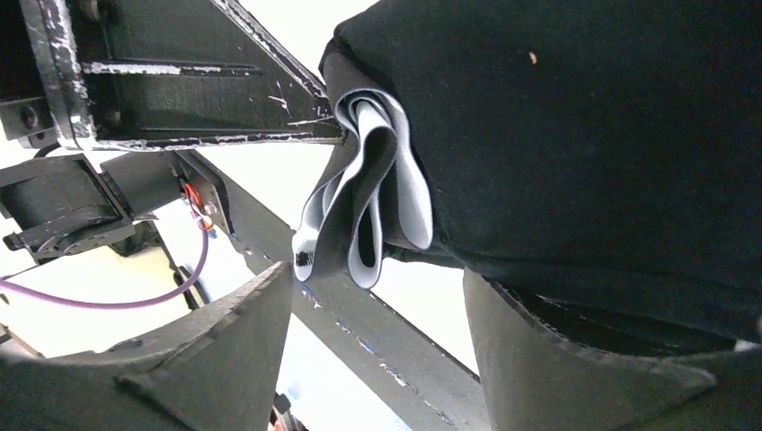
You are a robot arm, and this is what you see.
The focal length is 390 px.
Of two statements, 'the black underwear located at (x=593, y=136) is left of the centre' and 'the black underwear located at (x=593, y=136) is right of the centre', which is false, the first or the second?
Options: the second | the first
the first
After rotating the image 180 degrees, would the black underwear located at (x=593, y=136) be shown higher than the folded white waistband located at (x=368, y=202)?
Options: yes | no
no
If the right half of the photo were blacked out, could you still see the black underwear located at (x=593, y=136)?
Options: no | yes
no
